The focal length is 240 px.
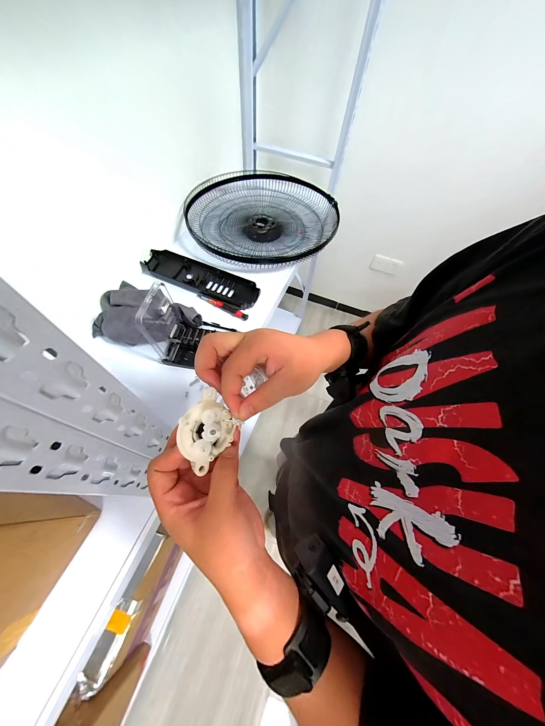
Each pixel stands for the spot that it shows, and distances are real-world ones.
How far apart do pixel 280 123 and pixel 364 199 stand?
1.581 feet

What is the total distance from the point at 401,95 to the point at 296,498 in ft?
3.77

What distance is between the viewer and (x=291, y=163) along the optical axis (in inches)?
39.11

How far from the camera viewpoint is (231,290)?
699mm

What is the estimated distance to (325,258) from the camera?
59.86 inches

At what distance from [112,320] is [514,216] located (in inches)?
65.37

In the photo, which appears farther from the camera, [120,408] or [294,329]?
[294,329]

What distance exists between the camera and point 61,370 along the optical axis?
0.17m

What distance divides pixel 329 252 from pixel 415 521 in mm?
1543

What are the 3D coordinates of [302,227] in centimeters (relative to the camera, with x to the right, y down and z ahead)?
(10.5, -46.8, 83.9)

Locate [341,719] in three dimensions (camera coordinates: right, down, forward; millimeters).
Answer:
(53, 274, 186)

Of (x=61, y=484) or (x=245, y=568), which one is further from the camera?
(x=61, y=484)

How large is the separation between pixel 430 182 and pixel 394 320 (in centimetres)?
114.5

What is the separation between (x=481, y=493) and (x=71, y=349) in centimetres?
29.4

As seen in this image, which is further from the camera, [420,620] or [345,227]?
[345,227]

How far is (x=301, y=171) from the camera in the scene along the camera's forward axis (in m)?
1.02

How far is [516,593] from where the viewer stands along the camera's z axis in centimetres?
12.7

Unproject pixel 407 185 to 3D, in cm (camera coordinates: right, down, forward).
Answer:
(59.5, -78.5, 107.3)

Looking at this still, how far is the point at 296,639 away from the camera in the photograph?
0.19 m

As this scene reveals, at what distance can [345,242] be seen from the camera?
4.635 ft

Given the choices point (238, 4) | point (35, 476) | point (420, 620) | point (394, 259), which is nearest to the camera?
point (420, 620)

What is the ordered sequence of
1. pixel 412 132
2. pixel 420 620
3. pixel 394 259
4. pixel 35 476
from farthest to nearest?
pixel 394 259, pixel 412 132, pixel 35 476, pixel 420 620

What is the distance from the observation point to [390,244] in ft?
4.48
